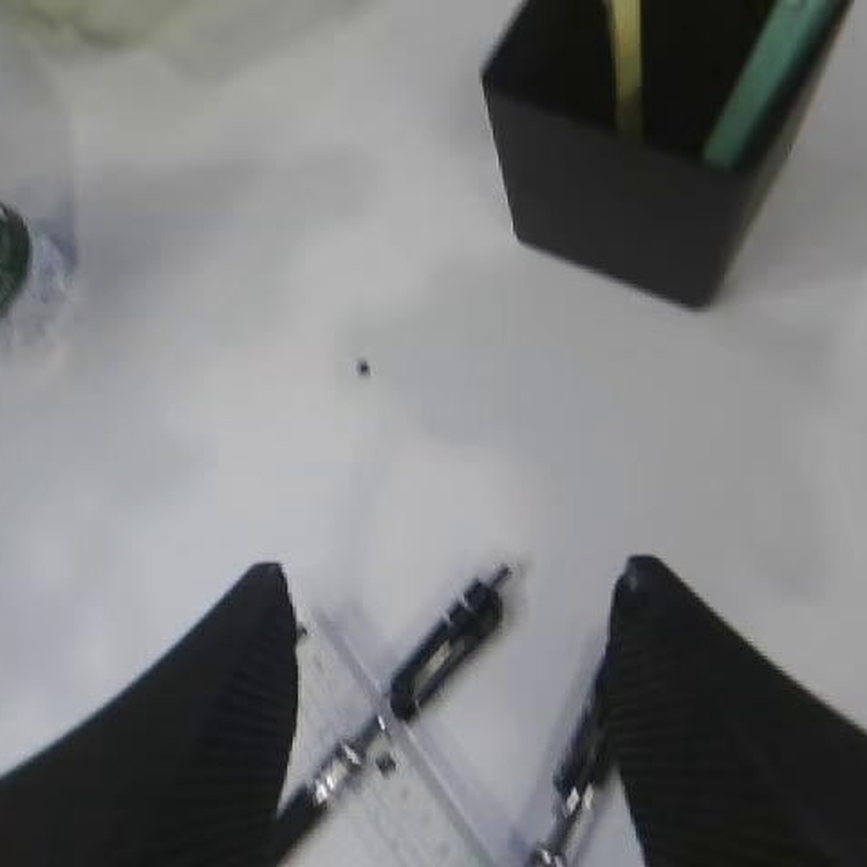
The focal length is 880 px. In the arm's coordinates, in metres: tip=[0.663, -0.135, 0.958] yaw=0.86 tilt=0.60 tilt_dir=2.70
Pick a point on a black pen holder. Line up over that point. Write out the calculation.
Black pen holder: pixel (631, 181)
Going straight down, the gripper lands at: (530, 556)
Error right in the picture ≈ 0.033 m
Error up in the picture ≈ 0.097 m
Picture right, in the arm's axes = (cos(yaw), sin(yaw)) = (cos(0.86), sin(0.86)) = (0.652, 0.758)
Picture up, in the arm's axes = (-sin(yaw), cos(yaw)) = (-0.758, 0.652)
Move = error right * picture right + error up * picture up = 0.033 * (0.652, 0.758) + 0.097 * (-0.758, 0.652) = (-0.052, 0.088) m
Target = tip + move = (0.663, -0.135) + (-0.052, 0.088) = (0.611, -0.047) m
Length of the move = sqrt((-0.052)^2 + 0.088^2) = 0.102 m
Lined up already (within 0.02 m)? 0.102 >= 0.02, so no
